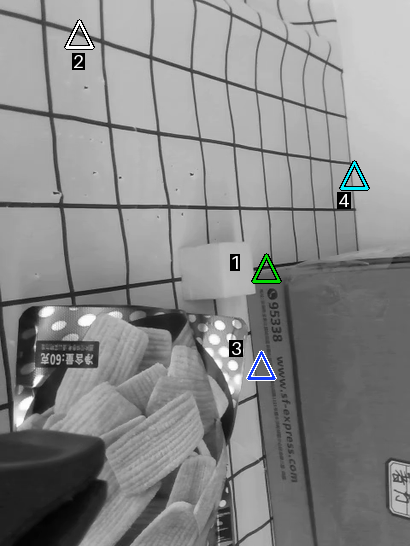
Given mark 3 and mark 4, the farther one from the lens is mark 4.
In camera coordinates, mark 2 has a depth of 295mm.
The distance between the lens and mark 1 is 426mm.
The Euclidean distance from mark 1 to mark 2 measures 223mm.
